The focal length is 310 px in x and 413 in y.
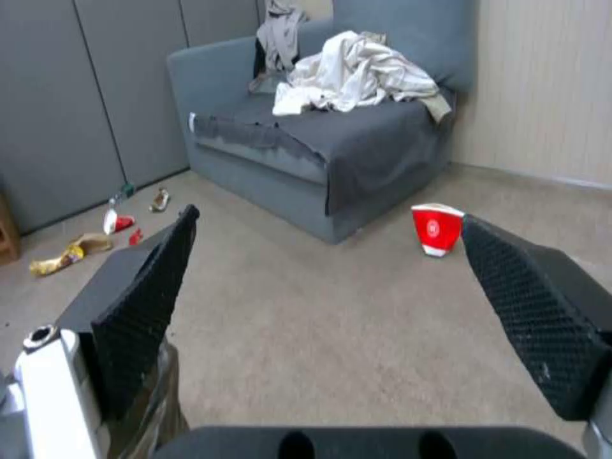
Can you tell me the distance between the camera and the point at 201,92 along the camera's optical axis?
1.80 metres

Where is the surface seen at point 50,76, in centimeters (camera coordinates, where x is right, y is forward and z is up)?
(-125.8, 149.9, 58.8)

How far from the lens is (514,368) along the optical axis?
1.974 feet

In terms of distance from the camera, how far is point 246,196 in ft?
4.77

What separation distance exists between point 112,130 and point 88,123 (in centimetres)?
11.0

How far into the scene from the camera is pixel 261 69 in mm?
1942

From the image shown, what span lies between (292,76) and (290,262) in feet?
2.47

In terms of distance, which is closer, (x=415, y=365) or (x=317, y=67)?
(x=415, y=365)

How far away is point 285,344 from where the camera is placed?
0.75 metres

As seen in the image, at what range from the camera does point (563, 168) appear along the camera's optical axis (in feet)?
3.62

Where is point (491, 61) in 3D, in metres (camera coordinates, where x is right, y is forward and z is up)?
(0.715, 1.177, 0.505)

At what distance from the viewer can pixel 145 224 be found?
146.1 cm

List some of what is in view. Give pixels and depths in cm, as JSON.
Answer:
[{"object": "bag", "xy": [156, 408], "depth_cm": 33.0}]

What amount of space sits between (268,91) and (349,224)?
99.9 centimetres

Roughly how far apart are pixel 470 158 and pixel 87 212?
6.514 ft

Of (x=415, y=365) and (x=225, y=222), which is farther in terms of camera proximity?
(x=225, y=222)

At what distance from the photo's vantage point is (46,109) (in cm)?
152.0
